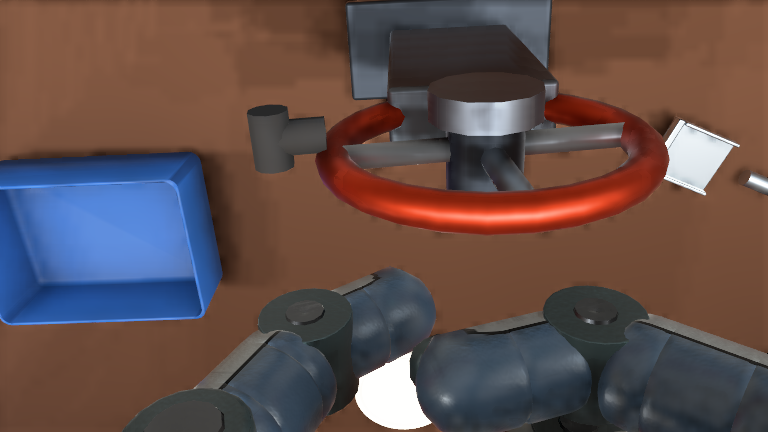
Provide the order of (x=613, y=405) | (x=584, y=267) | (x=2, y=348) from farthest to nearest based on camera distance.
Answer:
(x=2, y=348)
(x=584, y=267)
(x=613, y=405)

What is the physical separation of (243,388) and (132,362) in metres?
0.616

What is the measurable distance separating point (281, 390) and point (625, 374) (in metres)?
0.045

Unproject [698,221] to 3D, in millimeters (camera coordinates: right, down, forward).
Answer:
(280, 5, 558)

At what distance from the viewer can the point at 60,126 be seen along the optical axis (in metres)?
0.530

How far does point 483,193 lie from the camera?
0.734 ft

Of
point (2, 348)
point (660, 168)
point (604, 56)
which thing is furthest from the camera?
point (2, 348)

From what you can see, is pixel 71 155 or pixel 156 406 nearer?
pixel 156 406

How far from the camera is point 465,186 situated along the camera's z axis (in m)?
0.282

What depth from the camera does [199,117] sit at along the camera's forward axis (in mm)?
524

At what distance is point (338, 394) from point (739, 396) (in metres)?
0.057

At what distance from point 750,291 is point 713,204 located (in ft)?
0.346

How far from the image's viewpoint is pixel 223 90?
513mm

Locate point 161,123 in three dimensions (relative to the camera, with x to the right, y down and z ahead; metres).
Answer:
(-0.187, -0.078, 0.527)

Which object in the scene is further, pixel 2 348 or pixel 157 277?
pixel 2 348

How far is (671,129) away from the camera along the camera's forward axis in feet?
1.645

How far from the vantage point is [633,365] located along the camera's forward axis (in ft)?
0.249

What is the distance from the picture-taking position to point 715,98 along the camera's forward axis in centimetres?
50.9

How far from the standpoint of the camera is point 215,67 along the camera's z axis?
1.657ft

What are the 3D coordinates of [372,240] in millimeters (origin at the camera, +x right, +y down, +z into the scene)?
(-10, 22, 573)

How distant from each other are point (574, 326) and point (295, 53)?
1.483 ft

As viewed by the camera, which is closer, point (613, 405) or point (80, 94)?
point (613, 405)

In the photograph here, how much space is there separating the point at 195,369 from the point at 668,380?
62.9cm
